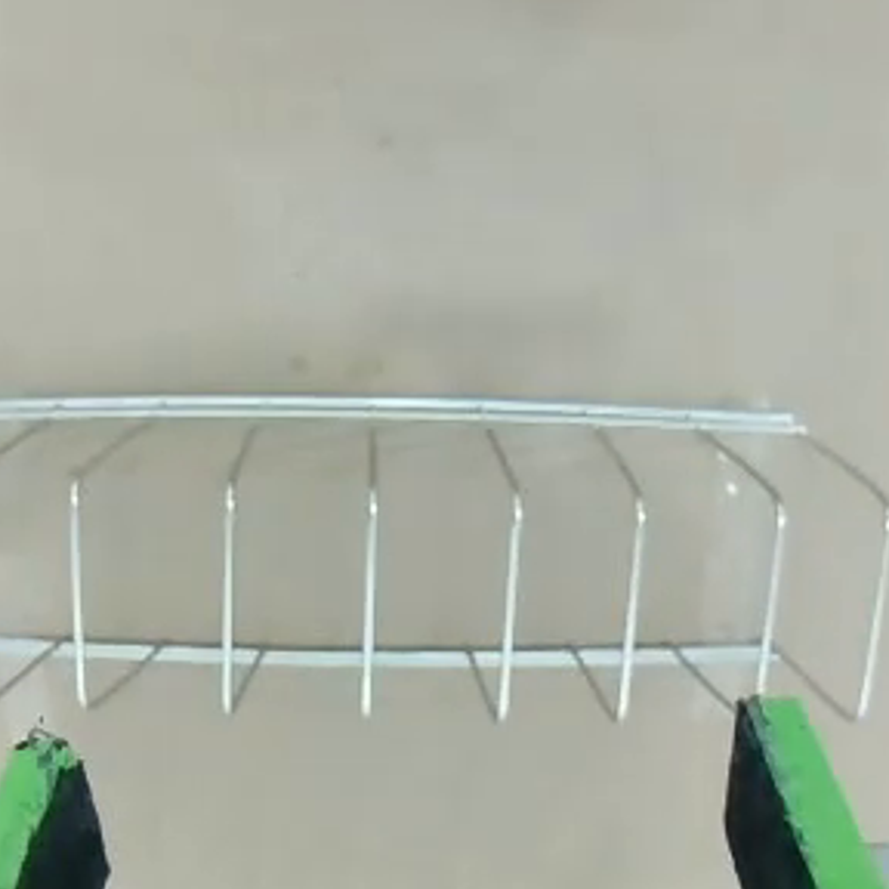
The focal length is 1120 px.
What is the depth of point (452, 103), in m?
0.370
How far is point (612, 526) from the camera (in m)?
0.394
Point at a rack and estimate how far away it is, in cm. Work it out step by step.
Position in the image: (387, 476)
Endpoints: (364, 714), (371, 399)
Size in the image = sqrt((371 - 364)^2 + (714 - 399)^2) = 315 px
Real size ≈ 11.2 cm
Distance = focal length * real size / size in the image = 1120 * 11.2 / 315 = 39.8 cm
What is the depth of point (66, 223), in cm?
37.3
